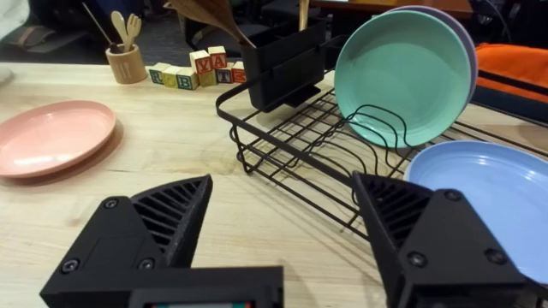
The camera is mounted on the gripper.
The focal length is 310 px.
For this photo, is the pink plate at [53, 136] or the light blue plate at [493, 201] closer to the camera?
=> The light blue plate
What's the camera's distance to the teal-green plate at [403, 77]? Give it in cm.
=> 41.8 cm
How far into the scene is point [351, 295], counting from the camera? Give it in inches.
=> 11.2 in
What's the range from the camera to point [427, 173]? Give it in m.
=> 0.350 m
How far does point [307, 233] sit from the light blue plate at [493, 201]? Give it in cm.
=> 19.8 cm
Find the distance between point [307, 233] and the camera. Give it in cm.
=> 33.6 cm
